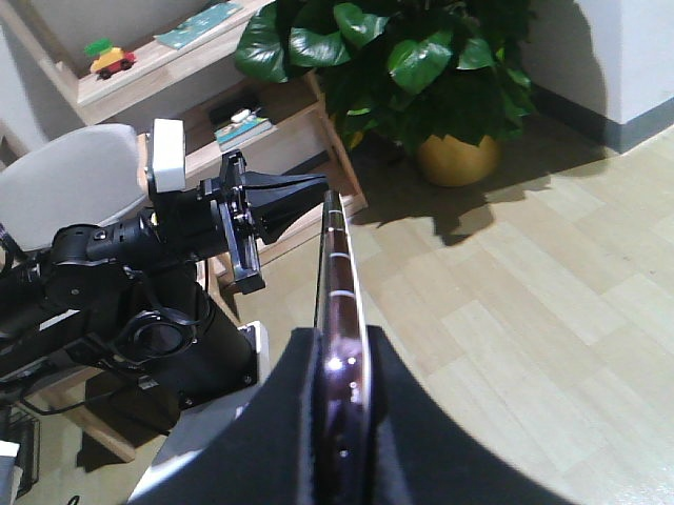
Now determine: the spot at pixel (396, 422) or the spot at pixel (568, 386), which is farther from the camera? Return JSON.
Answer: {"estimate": "spot at pixel (568, 386)"}
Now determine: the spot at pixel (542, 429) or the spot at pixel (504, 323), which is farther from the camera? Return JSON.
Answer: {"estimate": "spot at pixel (504, 323)"}
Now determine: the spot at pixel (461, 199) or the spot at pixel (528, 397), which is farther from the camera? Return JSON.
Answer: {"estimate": "spot at pixel (461, 199)"}
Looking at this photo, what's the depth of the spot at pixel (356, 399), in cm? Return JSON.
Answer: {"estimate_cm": 9}
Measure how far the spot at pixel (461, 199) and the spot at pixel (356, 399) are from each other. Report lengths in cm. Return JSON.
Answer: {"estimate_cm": 170}
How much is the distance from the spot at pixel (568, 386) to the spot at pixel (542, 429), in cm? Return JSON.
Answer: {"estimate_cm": 13}
